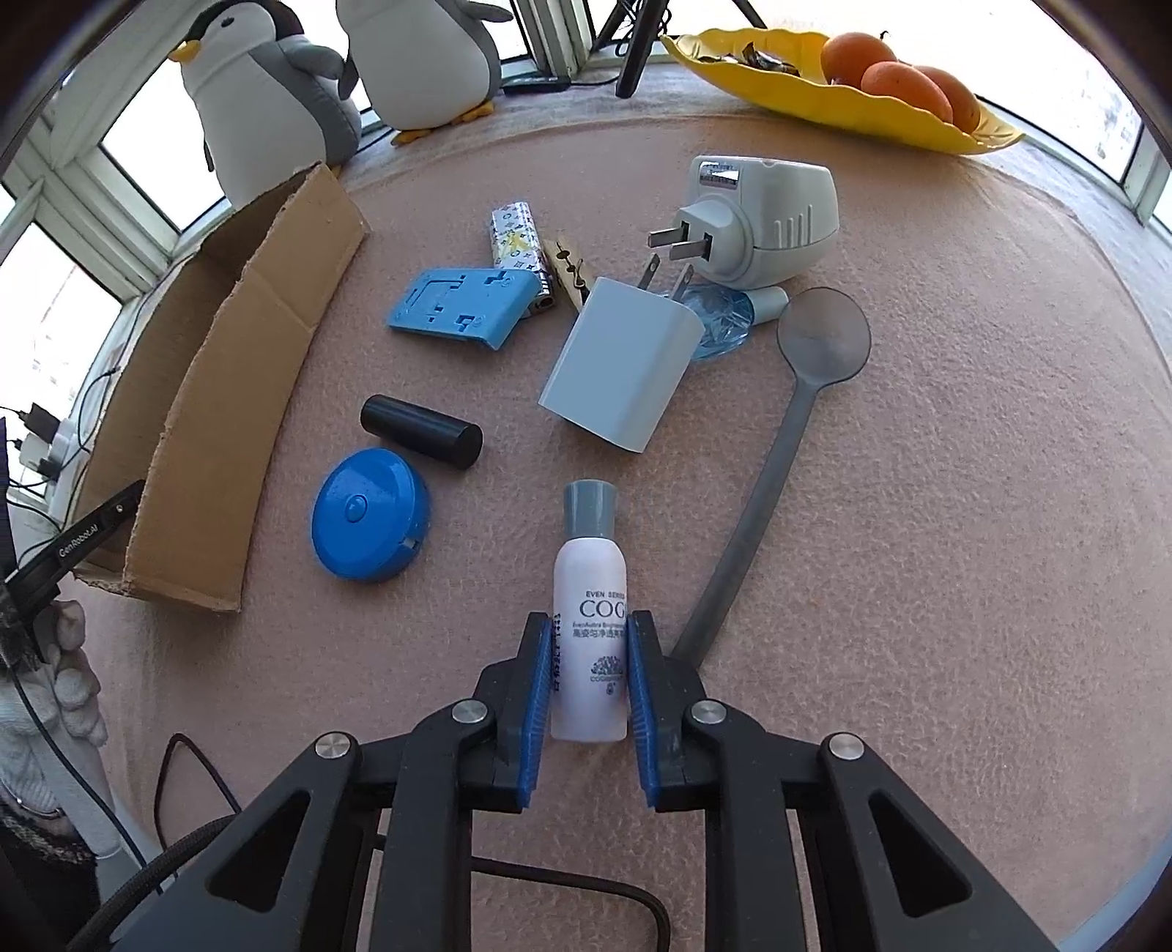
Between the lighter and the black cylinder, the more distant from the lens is the lighter.
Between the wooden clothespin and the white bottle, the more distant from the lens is the wooden clothespin.
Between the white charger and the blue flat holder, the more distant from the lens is the blue flat holder.
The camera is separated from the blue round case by 5.7 inches.
